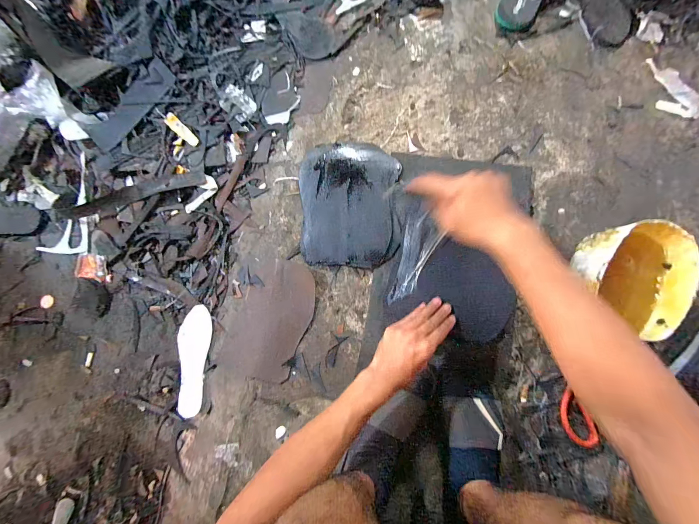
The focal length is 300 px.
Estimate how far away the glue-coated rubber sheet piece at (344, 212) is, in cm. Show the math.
Edges: (349, 142), (350, 266)
True size ≈ 27.3 cm
Size in the image = √((350 − 349)² + (266 − 142)²) = 124 px
Depth = focal length × true size / size in the image = 300 × 27.3 / 124 = 66.0 cm
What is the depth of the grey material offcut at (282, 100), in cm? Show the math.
Edges: (289, 74), (265, 121)
True size ≈ 12.9 cm
Size in the image = √((289 − 265)² + (121 − 74)²) = 53 px
Depth = focal length × true size / size in the image = 300 × 12.9 / 53 = 73.0 cm
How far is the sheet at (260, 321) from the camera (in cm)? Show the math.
Edges: (295, 261), (246, 377)
True size ≈ 27.4 cm
Size in the image = √((295 − 246)² + (377 − 261)²) = 126 px
Depth = focal length × true size / size in the image = 300 × 27.4 / 126 = 65.2 cm
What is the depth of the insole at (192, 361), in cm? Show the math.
Edges: (195, 305), (194, 416)
True size ≈ 25.4 cm
Size in the image = √((195 − 194)² + (416 − 305)²) = 111 px
Depth = focal length × true size / size in the image = 300 × 25.4 / 111 = 68.6 cm
